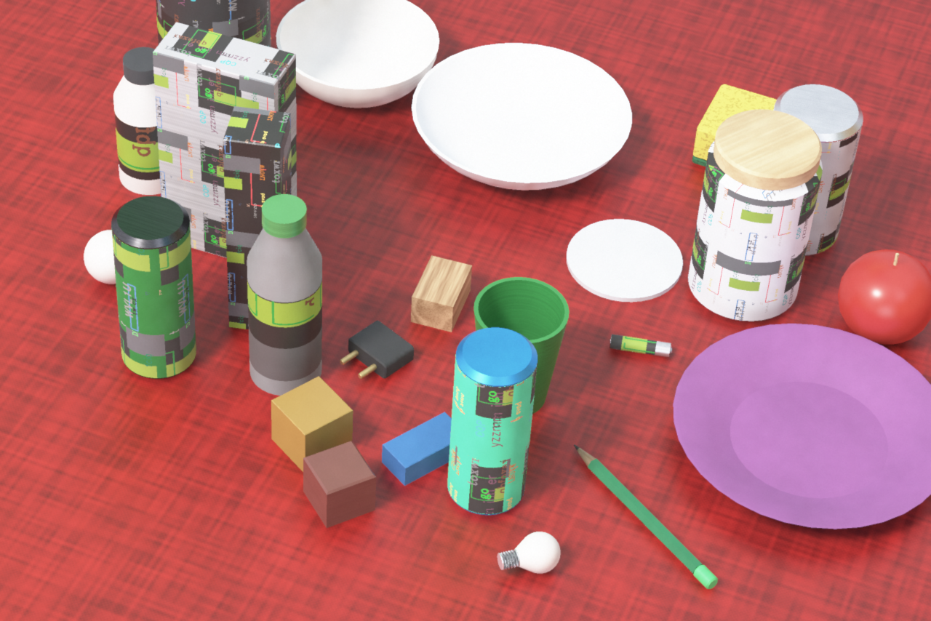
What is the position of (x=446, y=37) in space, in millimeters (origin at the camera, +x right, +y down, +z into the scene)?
(-16, -231, 1914)

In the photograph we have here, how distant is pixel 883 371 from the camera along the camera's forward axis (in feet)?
5.35

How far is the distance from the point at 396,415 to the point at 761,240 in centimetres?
29.0

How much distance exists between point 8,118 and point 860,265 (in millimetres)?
685

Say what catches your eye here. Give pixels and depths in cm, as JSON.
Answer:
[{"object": "block", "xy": [419, 449], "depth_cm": 154.9}, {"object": "bowl", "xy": [521, 115], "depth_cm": 183.8}]

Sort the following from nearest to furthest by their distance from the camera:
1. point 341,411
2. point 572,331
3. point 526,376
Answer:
point 526,376, point 341,411, point 572,331

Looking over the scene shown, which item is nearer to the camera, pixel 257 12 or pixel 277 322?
pixel 277 322

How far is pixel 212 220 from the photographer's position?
5.521 feet

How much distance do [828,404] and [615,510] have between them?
0.19 meters

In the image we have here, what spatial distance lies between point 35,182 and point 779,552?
25.56 inches

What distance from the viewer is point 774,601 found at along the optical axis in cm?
149.3

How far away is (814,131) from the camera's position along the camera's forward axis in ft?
5.32

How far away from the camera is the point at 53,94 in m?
1.83

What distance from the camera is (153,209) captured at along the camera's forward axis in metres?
1.54

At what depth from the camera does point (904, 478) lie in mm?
1561

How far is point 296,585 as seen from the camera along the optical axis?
4.866 feet

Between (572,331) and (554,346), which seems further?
(572,331)

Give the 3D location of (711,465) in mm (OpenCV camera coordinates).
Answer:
(169, 106, 1555)
